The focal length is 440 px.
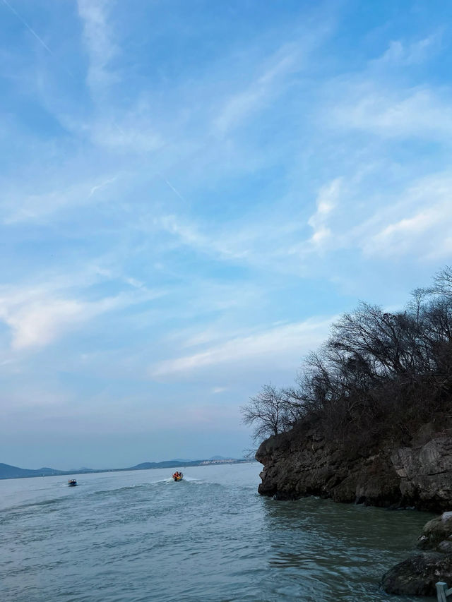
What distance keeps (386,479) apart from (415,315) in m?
15.4

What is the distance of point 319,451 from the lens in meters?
37.6

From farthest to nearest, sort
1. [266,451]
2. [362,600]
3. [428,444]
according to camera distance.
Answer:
[266,451], [428,444], [362,600]

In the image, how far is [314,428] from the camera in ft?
132

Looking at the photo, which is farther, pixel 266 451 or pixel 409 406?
pixel 266 451

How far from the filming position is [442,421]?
26.2 metres

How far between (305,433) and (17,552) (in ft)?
82.7

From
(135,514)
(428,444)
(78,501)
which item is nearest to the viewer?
(428,444)

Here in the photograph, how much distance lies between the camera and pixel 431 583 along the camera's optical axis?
1120cm

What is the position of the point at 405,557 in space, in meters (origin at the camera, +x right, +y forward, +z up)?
(6.01, 14.90, -8.63)

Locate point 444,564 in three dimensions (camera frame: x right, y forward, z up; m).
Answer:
(5.63, 11.43, -6.80)

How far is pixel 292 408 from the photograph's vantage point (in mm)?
48125

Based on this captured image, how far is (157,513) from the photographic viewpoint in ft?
118

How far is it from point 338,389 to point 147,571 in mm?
27056

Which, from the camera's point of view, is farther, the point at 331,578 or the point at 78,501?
the point at 78,501

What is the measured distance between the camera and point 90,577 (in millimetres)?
16609

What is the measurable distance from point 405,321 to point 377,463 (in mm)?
12471

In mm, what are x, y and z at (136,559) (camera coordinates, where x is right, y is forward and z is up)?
(-3845, 19094, -11124)

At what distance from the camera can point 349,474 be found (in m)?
33.4

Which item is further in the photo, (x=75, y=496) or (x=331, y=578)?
(x=75, y=496)

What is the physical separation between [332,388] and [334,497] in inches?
396

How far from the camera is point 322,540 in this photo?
19.5 metres

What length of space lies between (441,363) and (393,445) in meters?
6.62
